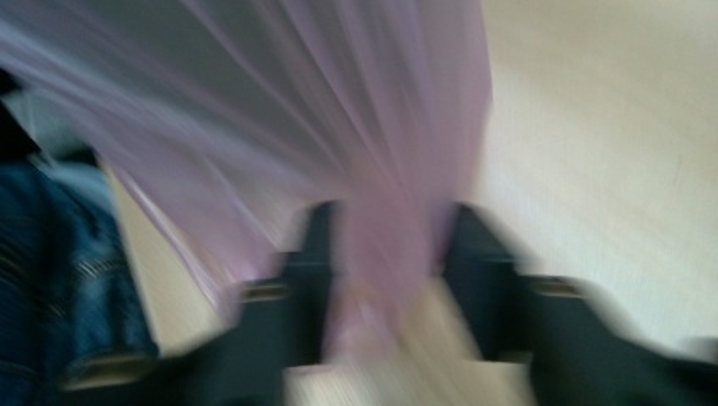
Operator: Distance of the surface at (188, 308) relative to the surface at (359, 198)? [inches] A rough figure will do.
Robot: 4 inches
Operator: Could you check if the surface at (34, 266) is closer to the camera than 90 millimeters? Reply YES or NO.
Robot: NO
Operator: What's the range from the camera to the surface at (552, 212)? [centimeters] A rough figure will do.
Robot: 15 centimeters
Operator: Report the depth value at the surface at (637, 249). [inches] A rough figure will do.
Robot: 5 inches
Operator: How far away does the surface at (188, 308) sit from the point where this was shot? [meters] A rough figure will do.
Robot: 0.16 meters
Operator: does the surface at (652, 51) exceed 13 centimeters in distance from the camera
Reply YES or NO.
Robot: YES
